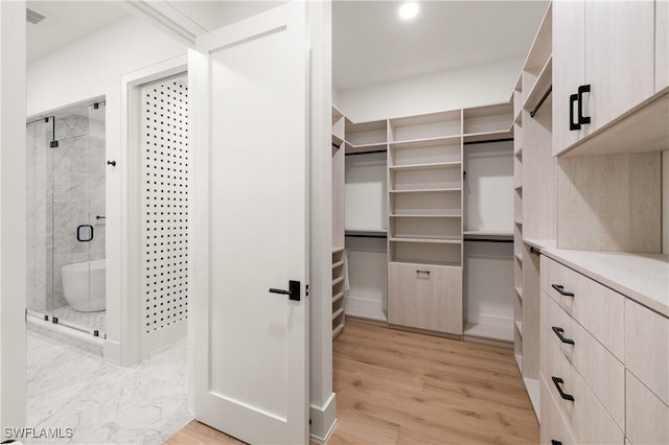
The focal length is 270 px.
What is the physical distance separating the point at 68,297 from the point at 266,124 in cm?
312

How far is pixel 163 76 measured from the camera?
2162mm

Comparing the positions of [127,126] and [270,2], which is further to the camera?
[127,126]

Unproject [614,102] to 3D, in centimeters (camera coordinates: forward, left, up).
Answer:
(87, -88, 38)

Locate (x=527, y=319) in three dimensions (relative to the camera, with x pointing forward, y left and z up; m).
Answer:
(2.05, -1.44, -0.72)

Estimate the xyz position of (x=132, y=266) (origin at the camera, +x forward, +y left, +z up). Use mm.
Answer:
(2295, 1688, -371)

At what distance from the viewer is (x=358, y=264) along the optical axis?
3.78 m

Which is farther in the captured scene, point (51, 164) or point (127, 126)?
point (51, 164)

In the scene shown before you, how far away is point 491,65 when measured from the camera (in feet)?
10.1

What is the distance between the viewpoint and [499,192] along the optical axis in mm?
3111

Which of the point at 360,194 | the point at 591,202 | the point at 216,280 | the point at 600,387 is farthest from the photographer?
the point at 360,194

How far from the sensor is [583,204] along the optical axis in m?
1.33

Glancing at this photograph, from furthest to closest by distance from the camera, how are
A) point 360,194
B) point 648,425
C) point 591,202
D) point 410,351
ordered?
1. point 360,194
2. point 410,351
3. point 591,202
4. point 648,425

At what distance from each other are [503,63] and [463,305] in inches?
109

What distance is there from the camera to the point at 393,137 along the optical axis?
3.35m

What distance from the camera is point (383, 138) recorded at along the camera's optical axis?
3.60 meters

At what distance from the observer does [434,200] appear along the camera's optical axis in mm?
3322

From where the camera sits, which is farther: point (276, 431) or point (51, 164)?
point (51, 164)

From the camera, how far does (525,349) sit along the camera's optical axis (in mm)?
2084

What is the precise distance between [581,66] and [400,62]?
7.59 feet

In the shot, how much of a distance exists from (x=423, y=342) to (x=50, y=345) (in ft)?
12.1

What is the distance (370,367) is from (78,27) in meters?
3.96

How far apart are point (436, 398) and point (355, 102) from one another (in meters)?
3.40
